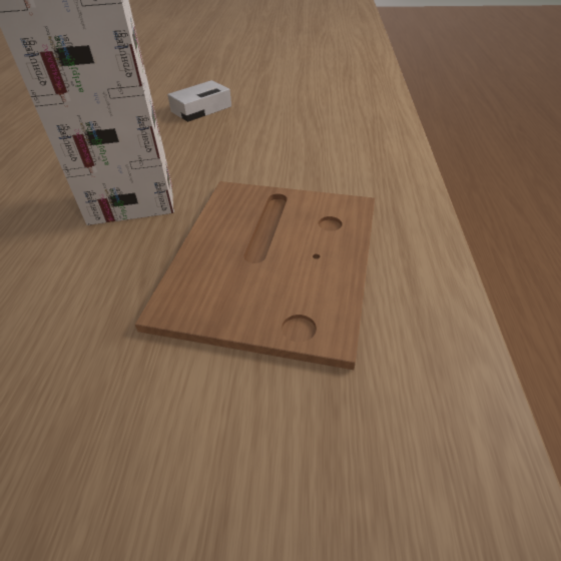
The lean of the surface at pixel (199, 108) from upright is 0 deg.
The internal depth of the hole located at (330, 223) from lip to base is 4 millimetres.
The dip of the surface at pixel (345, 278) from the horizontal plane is 0 deg.
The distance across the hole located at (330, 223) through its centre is 22 millimetres.
